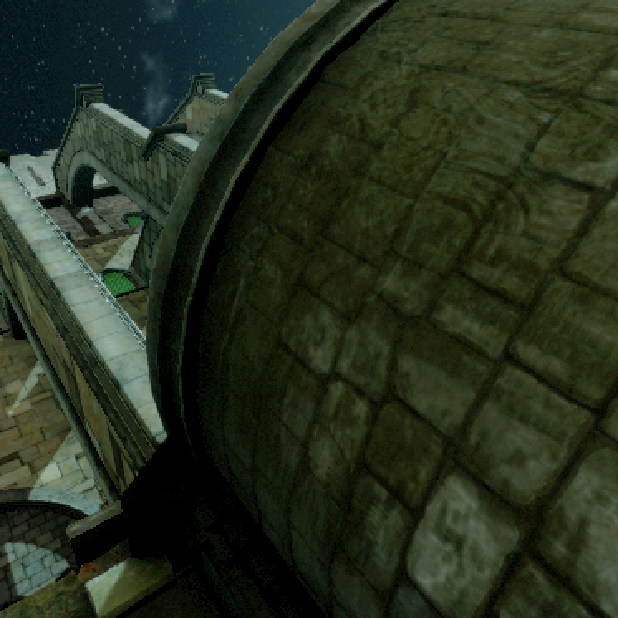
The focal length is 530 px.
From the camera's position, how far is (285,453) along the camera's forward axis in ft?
10.2

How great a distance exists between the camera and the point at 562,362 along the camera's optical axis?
79.2 inches

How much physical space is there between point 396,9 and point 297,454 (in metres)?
2.86

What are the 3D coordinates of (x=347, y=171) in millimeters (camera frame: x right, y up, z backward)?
(206, 763, -2860)

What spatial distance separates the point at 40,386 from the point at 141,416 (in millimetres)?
9574

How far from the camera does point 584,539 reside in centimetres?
191

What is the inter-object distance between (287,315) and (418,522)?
1206mm

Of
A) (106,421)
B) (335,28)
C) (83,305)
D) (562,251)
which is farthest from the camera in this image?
(83,305)

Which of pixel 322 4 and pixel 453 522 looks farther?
pixel 322 4

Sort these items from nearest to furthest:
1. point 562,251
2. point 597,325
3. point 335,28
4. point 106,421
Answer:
point 597,325, point 562,251, point 335,28, point 106,421

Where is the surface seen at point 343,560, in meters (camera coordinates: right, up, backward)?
(0.17, -1.29, -2.90)

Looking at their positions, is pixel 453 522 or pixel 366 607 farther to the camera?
pixel 366 607

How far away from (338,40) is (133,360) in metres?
4.09

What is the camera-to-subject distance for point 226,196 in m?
3.32

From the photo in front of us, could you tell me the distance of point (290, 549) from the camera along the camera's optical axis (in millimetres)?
3500

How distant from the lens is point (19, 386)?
13227mm

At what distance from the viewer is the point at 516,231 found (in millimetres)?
2228

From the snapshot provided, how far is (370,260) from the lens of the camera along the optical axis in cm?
264

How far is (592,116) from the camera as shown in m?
2.23

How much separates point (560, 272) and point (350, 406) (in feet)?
3.76

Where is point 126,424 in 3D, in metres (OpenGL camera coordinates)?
(-1.81, -1.13, -5.32)

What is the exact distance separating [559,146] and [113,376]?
4.88 m

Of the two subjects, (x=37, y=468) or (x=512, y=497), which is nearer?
(x=512, y=497)
